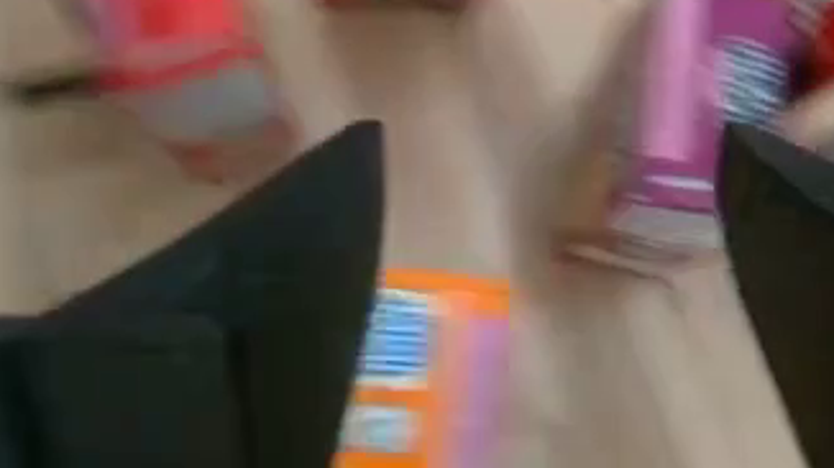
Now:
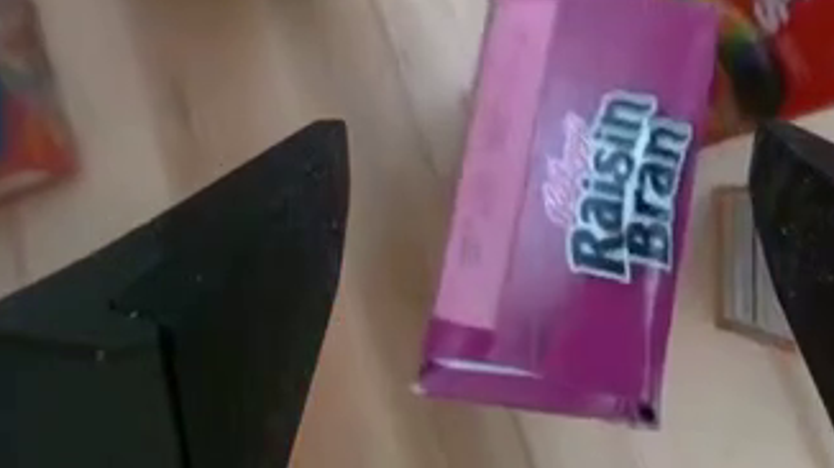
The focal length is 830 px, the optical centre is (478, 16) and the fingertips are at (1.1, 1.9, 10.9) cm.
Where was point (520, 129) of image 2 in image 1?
[684, 57]
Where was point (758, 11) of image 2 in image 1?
[796, 18]
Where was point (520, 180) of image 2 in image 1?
[687, 84]
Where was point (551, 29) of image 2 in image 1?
[702, 8]
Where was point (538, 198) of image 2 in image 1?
[699, 93]
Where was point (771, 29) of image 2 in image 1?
[805, 27]
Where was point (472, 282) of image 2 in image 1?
[665, 137]
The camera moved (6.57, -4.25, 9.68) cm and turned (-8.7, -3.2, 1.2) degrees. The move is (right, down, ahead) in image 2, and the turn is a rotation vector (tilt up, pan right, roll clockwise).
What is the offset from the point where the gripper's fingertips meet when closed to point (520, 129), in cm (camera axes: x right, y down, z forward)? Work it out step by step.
Same point in image 1: (684, 57)
Lens distortion: small
Corrected for the turn = (684, 57) rotated by (8.7, 3.2, -1.2) degrees = (735, -75)
Parallax in x = 735 − 520 = 215 px
Pixels from centre = 735 − 478 = 257 px
Depth = (focal length × move right − pixels from centre × move ahead) ÷ parallax = (830 × 6.57 − 257 × 9.68) ÷ 215 = (5453.1 − 2487.76) ÷ 215 = 2965.34 ÷ 215 = 13.8 cm
Right of the camera = (x − centre x) × depth ÷ focal length = (520 − 478) × 13.8 ÷ 830 = 0.7 cm
Down from the camera = (y − centre y) × depth ÷ focal length = (129 − 16) × 13.8 ÷ 830 = 1.9 cm
From the fingertips = (right, down, depth) − fingertips = (0.7, 1.9, 13.8) − (1.1, 1.9, 10.9) = (-0.4, 0.0, 2.9) cm
Between the fingers? no
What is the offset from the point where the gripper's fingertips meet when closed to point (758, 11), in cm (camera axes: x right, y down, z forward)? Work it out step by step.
Same point in image 1: (796, 18)
Lens distortion: small
Corrected for the turn = (796, 18) rotated by (8.7, 3.2, -1.2) degrees = (853, -118)
Parallax in y = -118 − 11 = -129 px
Pixels from centre = -118 − 16 = -134 px
Depth = (focal length × move down − pixels from centre × move ahead) ÷ parallax = (830 × (-4.25) − (-134) × 9.68) ÷ (-129) = (-3527.5 − (-1297.12)) ÷ (-129) = -2230.38 ÷ (-129) = 17.3 cm
Right of the camera = (x − centre x) × depth ÷ focal length = (758 − 478) × 17.3 ÷ 830 = 5.8 cm
Down from the camera = (y − centre y) × depth ÷ focal length = (11 − 16) × 17.3 ÷ 830 = -0.1 cm
From the fingertips = (right, down, depth) − fingertips = (5.8, -0.1, 17.3) − (1.1, 1.9, 10.9) = (4.7, -2.0, 6.4) cm
Between the fingers? no
